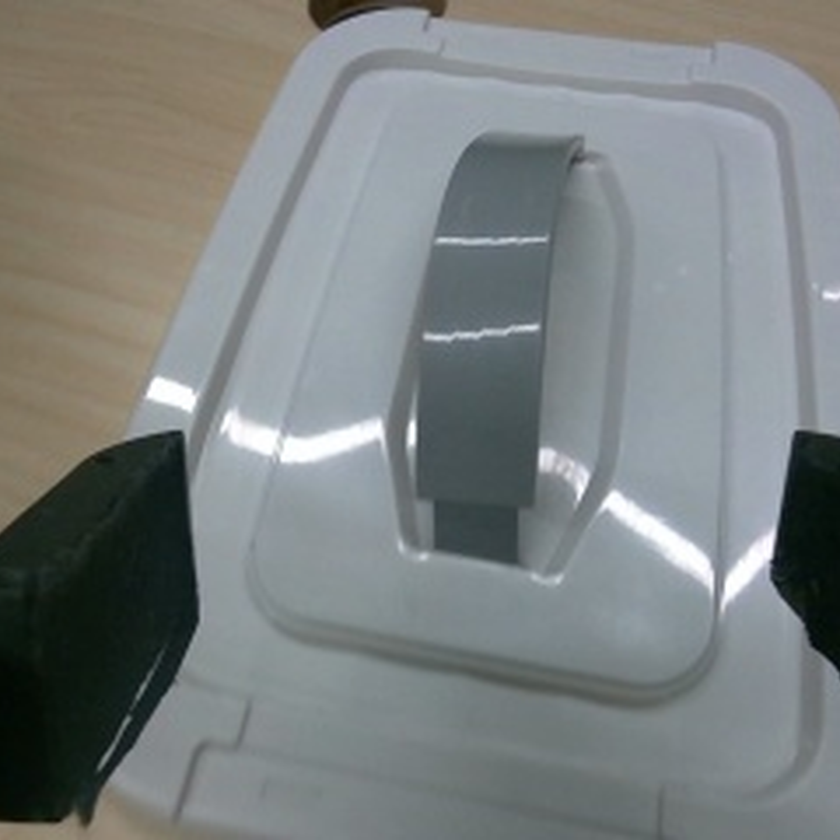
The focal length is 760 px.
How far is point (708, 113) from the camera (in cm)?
24.2
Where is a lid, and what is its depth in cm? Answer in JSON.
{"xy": [519, 421], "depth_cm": 14.5}
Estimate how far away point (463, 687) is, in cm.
15.6
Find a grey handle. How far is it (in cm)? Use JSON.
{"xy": [491, 358], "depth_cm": 14.5}
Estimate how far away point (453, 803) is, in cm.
13.8
